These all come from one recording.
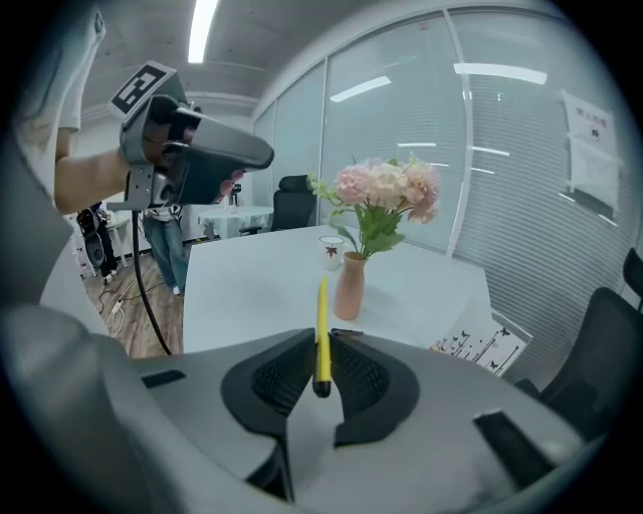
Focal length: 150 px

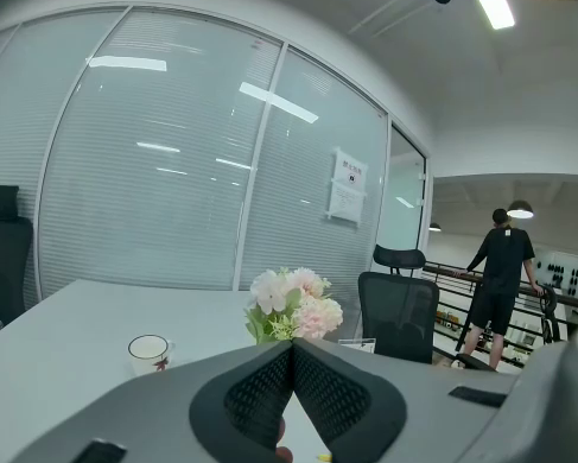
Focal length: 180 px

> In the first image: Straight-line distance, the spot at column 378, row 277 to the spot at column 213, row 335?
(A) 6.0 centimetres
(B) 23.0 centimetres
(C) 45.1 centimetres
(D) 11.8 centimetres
C
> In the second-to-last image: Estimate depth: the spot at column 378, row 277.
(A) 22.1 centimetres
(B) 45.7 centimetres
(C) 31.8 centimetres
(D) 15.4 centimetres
B
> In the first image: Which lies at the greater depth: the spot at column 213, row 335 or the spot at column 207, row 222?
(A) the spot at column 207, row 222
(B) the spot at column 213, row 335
A
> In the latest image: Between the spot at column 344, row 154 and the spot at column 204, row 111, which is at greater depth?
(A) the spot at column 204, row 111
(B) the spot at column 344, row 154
B
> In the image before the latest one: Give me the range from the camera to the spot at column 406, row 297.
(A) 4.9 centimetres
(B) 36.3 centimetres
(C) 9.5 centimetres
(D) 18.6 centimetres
B
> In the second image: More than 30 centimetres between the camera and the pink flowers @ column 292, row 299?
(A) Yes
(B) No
B
